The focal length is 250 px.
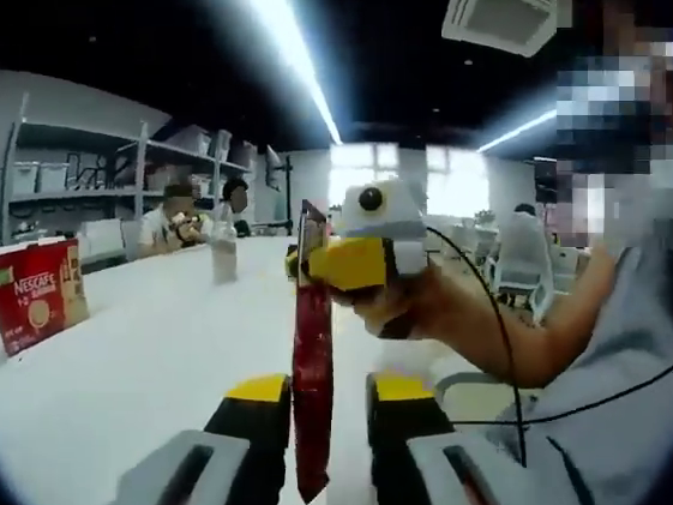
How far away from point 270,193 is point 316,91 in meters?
2.58

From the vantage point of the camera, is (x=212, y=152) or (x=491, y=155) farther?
(x=491, y=155)

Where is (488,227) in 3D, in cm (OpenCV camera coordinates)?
(279.1, -47.8, 402.2)

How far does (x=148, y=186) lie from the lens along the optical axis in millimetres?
2355

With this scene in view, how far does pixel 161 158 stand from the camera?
2.51m

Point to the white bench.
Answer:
(118,364)

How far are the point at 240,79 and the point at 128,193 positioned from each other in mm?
1895

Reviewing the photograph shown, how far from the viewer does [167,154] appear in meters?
2.40

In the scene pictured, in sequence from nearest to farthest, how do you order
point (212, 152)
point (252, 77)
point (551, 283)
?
1. point (551, 283)
2. point (252, 77)
3. point (212, 152)

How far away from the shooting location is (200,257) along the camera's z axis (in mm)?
1035

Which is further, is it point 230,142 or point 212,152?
point 230,142

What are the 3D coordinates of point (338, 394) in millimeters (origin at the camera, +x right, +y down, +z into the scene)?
(2, 142, 227)

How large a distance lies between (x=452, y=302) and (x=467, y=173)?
18.483 feet

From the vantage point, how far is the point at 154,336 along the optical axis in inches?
12.18

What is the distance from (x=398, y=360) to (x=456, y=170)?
5.55m

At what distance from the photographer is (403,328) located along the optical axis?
0.708ft

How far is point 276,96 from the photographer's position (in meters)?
3.08

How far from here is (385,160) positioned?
516.3 centimetres
